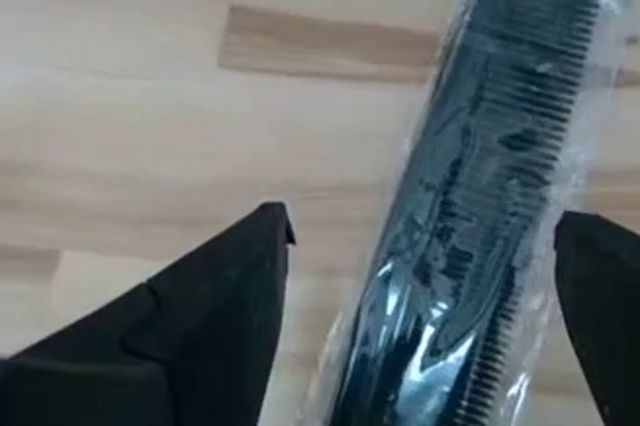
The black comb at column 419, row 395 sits 3.4 cm from the gripper's fingertips.
